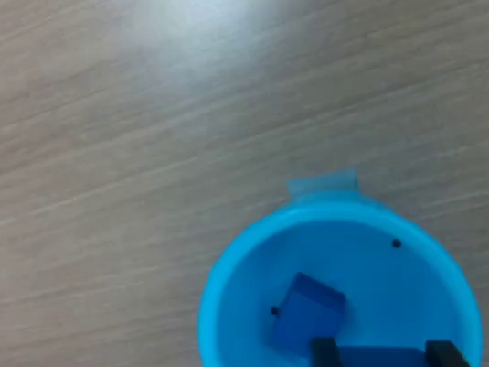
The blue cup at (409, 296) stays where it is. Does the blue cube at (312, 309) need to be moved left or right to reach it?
right
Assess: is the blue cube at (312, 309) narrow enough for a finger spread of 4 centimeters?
yes
